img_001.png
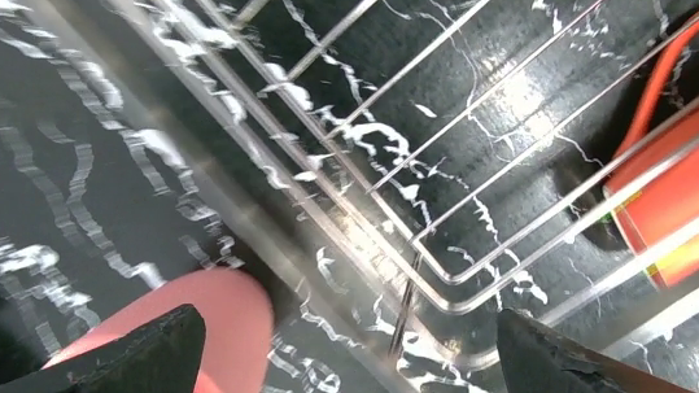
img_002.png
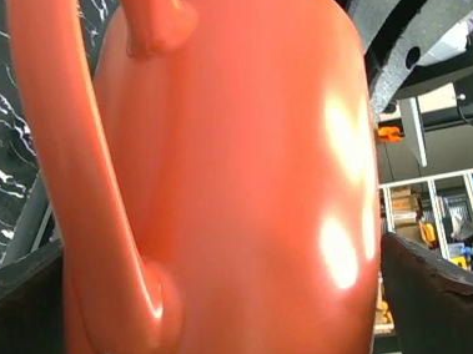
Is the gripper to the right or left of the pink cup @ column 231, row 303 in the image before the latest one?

Right.

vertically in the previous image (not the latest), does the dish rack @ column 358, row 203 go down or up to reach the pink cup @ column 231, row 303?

Down.

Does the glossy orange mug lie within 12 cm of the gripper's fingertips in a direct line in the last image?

Yes.

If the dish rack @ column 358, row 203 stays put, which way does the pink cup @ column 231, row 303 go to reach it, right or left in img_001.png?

Right.

